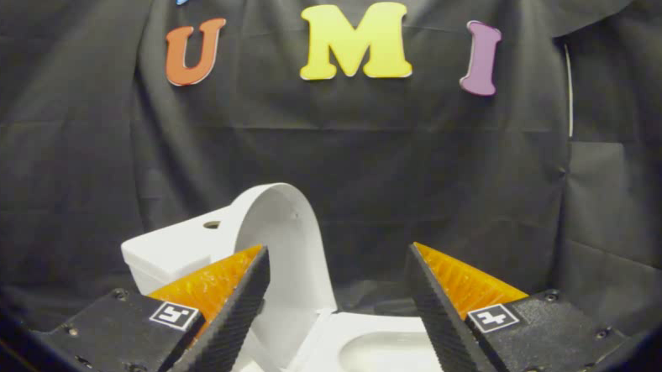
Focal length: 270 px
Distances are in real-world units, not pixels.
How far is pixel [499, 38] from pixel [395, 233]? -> Straight-line distance, pixel [499, 38] to pixel [395, 233]: 37.1 inches.
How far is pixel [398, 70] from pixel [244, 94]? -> Straight-line distance, pixel [398, 70] to pixel [244, 94]: 22.4 inches.
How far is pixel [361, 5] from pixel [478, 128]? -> Straight-line distance, pixel [361, 5] to pixel [478, 128]: 26.1 inches.
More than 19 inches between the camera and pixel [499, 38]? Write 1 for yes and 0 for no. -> 1
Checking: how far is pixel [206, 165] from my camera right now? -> From the viewpoint of this photo, pixel [206, 165] is 40.5 inches away.
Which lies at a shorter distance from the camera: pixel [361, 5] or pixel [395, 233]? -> Depth-wise, of pixel [361, 5] and pixel [395, 233], the nearer is pixel [361, 5].
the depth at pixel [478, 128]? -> The estimated depth of pixel [478, 128] from the camera is 32.7 inches.
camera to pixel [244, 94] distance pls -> Seen from the camera, pixel [244, 94] lies at a depth of 36.3 inches.
